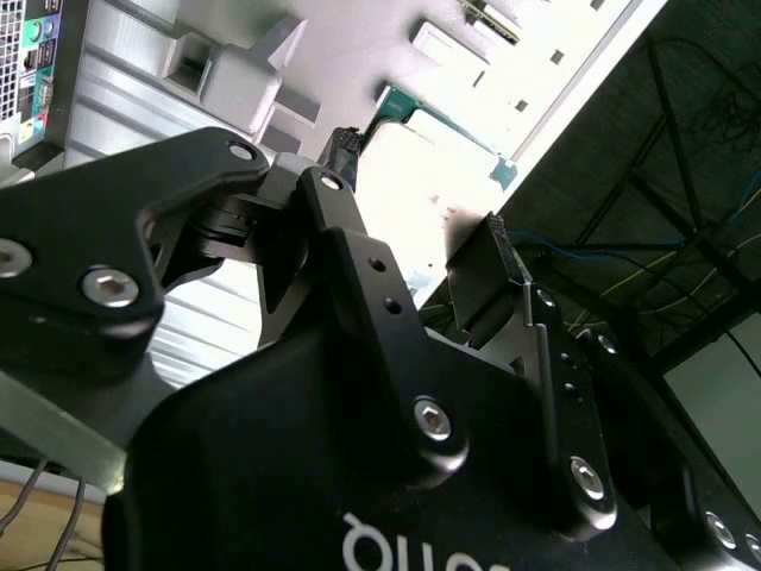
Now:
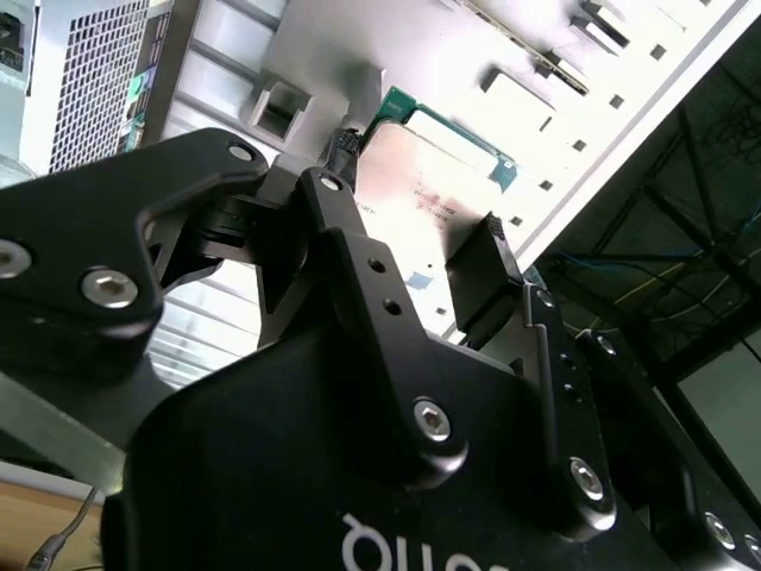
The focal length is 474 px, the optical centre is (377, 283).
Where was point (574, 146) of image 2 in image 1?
[517, 107]
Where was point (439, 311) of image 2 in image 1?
hidden
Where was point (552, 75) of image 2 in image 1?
[479, 22]
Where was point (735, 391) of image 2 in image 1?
[720, 383]
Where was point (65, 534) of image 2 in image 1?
[4, 523]
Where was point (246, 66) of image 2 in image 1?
[161, 17]
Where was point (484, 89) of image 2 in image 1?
[411, 41]
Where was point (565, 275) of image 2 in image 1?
[551, 266]
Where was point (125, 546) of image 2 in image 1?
on the gripper
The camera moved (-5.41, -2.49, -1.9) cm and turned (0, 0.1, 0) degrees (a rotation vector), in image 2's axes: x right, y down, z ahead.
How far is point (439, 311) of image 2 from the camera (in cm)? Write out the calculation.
In image 1: hidden, so can't triangulate
Depth ≈ 48.1 cm
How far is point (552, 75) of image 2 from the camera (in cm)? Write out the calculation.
In image 1: (479, 22)
Lens distortion: small
Without the rotation = (479, 22) rotated by (0, -0.1, 0) degrees = (478, 22)
Shift in x = 478 − 552 = -74 px
Pixels from centre = 478 − 377 = 101 px
Depth = (focal length × move right − pixels from centre × move ahead) ÷ shift = (474 × (-5.41) − 101 × (-1.9)) ÷ (-74) = (-2564.34 − (-191.9)) ÷ (-74) = -2372.44 ÷ (-74) = 32.1 cm
